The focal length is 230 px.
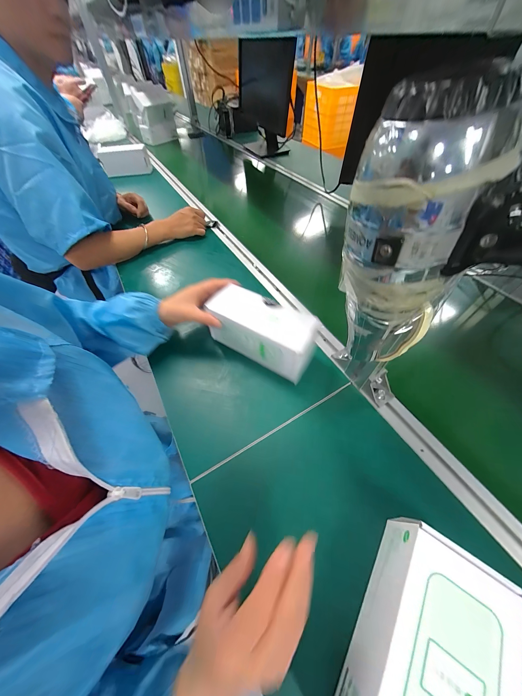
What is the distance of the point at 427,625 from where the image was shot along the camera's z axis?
18.5cm

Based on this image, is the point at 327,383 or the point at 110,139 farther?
the point at 110,139

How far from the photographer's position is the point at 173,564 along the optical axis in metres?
0.311

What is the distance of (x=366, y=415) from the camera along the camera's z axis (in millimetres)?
358

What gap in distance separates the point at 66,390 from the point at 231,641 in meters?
0.250

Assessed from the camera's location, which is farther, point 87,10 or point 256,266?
point 87,10

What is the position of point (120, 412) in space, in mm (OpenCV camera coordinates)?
(-159, 73, 257)

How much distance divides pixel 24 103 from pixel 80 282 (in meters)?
0.391

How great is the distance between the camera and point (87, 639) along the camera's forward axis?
6.15 inches

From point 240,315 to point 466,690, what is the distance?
1.345ft

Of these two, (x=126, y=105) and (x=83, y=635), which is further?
(x=126, y=105)

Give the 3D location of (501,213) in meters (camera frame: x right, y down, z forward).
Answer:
(0.127, -0.071, 0.119)

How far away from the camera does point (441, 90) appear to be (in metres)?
0.103

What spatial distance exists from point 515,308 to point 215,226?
2.647 feet

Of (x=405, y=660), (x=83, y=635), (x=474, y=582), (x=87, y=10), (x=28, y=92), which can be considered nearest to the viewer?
(x=83, y=635)

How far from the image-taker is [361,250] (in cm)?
16.0

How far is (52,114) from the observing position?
1.586 feet

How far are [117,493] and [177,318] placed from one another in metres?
0.271

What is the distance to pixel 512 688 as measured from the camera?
16.6 cm

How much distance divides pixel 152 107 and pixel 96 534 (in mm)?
1840

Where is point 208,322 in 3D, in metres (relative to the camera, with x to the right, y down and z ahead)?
(-0.092, -0.045, 0.397)

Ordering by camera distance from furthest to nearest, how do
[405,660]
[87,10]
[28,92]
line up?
1. [87,10]
2. [28,92]
3. [405,660]

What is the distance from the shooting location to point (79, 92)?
1.062 m
